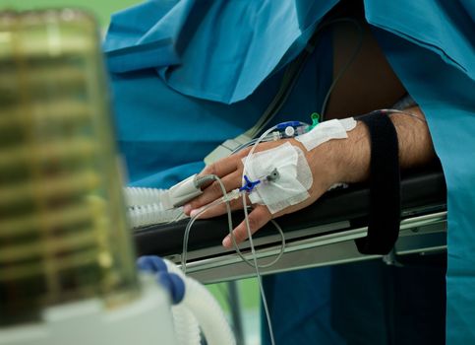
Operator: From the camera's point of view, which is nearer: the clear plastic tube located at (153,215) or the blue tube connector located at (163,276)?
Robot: The blue tube connector.
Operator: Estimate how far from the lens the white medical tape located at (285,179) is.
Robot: Around 1.24 metres.
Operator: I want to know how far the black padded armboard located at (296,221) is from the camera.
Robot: Around 1.26 metres.
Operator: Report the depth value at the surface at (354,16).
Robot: Around 1.51 metres.
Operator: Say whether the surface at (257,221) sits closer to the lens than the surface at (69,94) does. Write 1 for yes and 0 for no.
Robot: 0
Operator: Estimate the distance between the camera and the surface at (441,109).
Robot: Around 1.35 metres.
